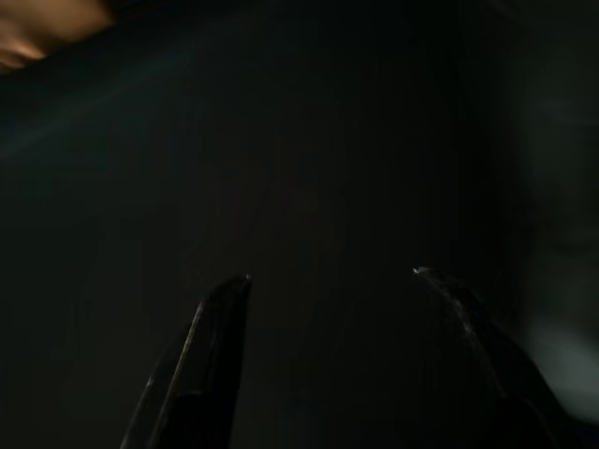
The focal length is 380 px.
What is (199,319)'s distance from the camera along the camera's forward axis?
8.4 centimetres

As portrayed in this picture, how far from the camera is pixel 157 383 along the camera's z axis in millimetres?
71

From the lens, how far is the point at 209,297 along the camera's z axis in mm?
94

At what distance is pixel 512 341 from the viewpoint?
0.079 m

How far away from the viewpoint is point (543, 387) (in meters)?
0.068

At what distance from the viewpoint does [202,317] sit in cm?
8.4

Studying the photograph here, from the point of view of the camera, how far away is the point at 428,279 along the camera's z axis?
0.101m
